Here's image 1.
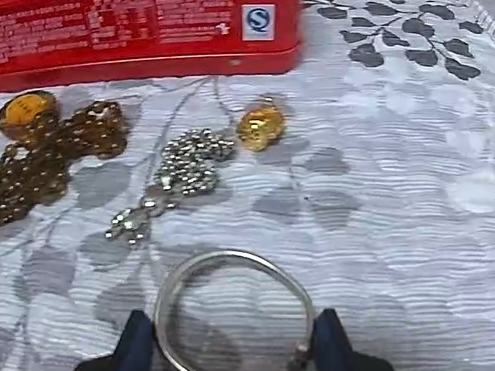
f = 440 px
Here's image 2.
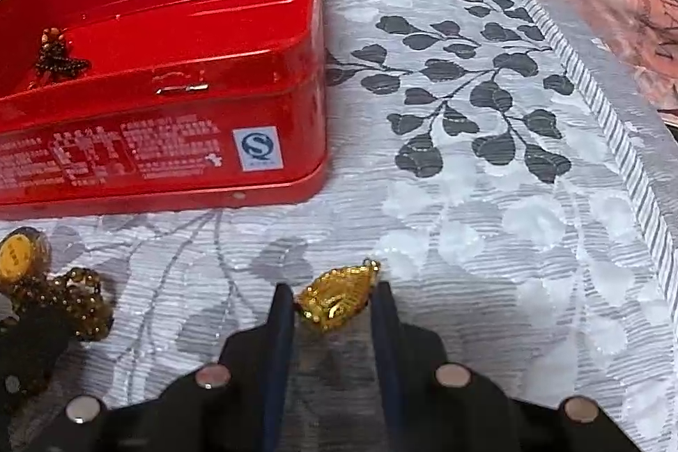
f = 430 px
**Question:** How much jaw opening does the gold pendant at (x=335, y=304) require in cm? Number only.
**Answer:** 1.6

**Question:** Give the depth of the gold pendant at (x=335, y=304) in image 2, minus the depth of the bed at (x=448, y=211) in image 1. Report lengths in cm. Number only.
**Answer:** -3.7

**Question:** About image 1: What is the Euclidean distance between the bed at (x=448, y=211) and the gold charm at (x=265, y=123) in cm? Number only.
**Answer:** 8.5

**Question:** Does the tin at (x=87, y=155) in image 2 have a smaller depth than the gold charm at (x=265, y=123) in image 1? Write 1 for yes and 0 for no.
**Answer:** 1

